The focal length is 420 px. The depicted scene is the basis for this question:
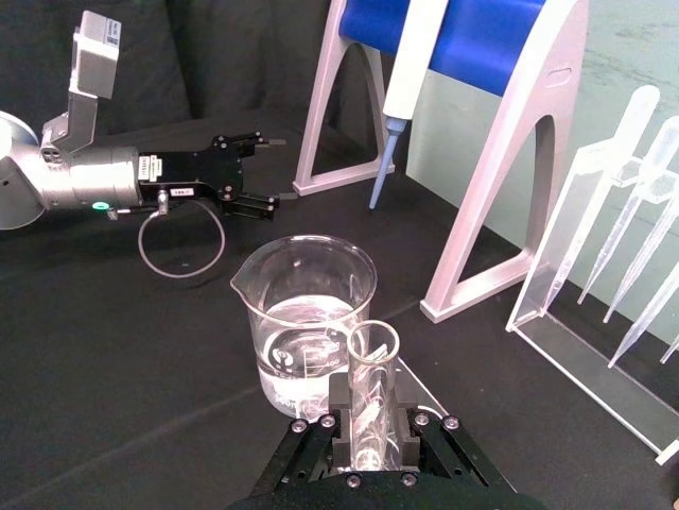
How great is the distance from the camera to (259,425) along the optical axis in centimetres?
32.6

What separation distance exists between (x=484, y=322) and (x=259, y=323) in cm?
24.9

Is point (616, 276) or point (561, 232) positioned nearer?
point (561, 232)

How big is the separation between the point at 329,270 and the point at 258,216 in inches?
4.77

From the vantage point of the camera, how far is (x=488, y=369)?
374mm

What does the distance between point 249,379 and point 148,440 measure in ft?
0.288

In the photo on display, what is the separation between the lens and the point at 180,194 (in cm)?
40.5

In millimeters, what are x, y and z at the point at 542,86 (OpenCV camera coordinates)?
(148, -123, 301)

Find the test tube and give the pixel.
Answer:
(371,386)

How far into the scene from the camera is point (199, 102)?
80.1cm

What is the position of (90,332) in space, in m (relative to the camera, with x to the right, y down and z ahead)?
(-0.234, 0.072, 0.392)

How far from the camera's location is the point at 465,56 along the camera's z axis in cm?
34.9

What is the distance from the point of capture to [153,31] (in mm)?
681

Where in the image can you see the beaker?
(309, 320)

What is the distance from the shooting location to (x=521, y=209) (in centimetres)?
84.0

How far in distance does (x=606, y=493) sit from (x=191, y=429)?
30.6 cm

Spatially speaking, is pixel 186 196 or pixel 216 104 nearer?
pixel 186 196

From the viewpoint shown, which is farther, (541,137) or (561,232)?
(541,137)

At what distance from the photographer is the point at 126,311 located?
16.28 inches
